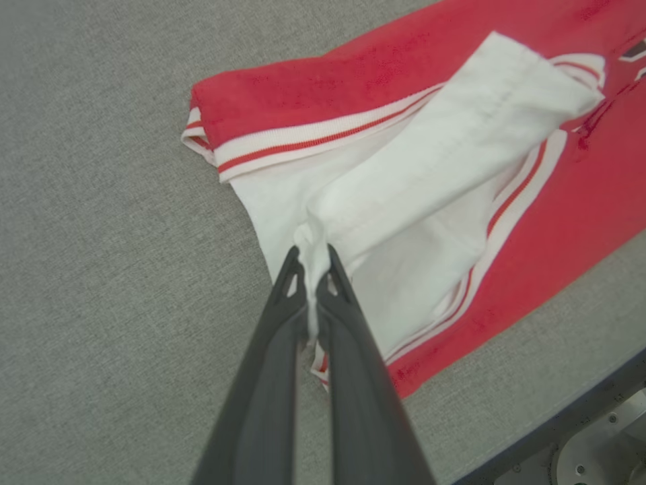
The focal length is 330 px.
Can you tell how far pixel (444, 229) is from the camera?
13.9 centimeters.

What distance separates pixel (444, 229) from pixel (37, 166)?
22.4 centimeters.

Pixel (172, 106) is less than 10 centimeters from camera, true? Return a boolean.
False

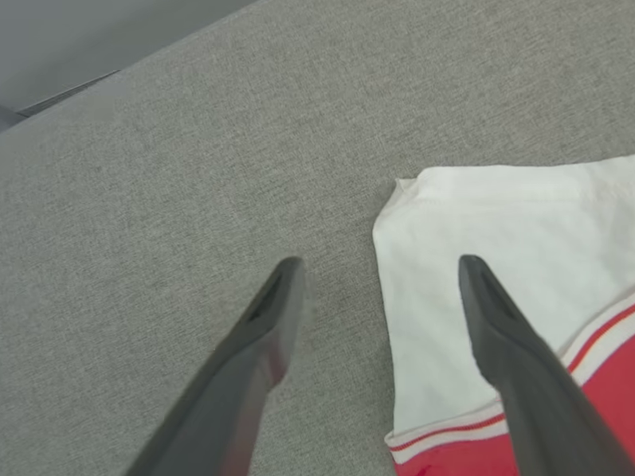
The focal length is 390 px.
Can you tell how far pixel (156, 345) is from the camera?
20.4 centimeters.

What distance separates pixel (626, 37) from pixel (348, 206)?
17.0 centimeters.

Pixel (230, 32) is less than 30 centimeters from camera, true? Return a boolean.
True

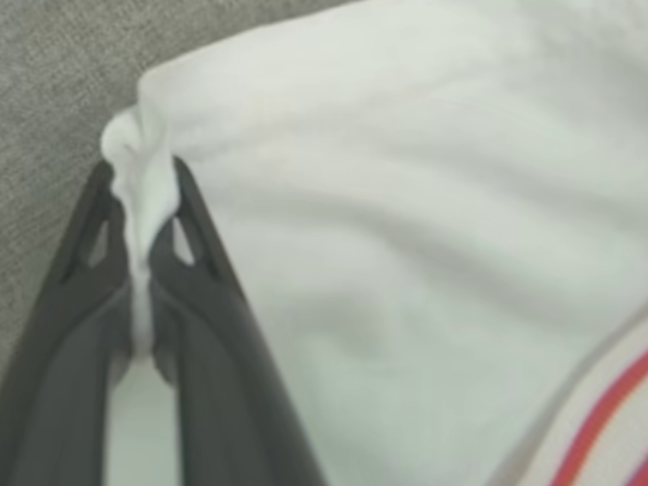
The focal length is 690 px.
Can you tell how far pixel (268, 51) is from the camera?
12.6 centimeters.

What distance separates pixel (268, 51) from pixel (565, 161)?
5.5 centimeters.

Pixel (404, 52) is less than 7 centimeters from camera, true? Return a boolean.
False

